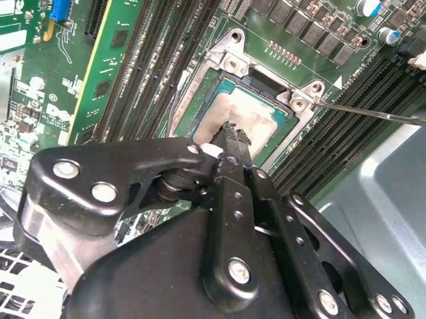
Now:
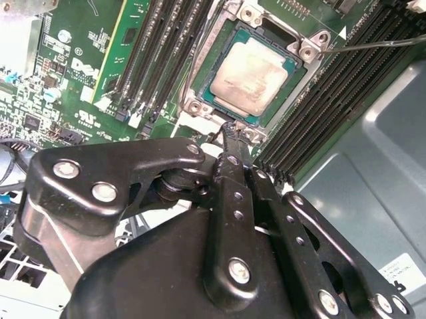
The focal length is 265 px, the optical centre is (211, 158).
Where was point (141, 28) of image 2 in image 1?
[117, 77]
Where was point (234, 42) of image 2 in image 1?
[218, 92]
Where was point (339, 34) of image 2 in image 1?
[334, 84]
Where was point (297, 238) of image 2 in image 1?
on the gripper
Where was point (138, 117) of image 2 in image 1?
hidden
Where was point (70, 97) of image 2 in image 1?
[48, 141]
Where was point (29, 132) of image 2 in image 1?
[8, 173]
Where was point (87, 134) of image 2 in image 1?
hidden
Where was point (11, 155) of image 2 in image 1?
out of view
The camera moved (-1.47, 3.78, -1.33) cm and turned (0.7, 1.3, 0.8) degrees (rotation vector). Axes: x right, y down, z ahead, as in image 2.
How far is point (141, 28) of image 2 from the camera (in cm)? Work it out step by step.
In image 1: (117, 77)
Lens distortion: small
With the camera's turn undone = (117, 77) rotated by (-0.7, -1.3, -0.8) degrees = (109, 81)
Shift in y = 81 - 28 = 53 px
Pixels from centre = 81 - 158 = -77 px
Depth = (focal length · move down - pixels from centre · move ahead) / shift = (265 · 3.78 - (-77) · (-1.33)) / 53 = (1001.7 - 102.41) / 53 = 899.29 / 53 = 17.0 cm
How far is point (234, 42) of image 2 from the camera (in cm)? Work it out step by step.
In image 1: (218, 92)
Lens distortion: small
With the camera's turn undone = (218, 92) rotated by (-0.7, -1.3, -0.8) degrees = (211, 95)
Shift in y = 95 - 42 = 53 px
Pixels from centre = 95 - 158 = -63 px
Depth = (focal length · move down - pixels from centre · move ahead) / shift = (265 · 3.78 - (-63) · (-1.33)) / 53 = (1001.7 - 83.79) / 53 = 917.91 / 53 = 17.3 cm
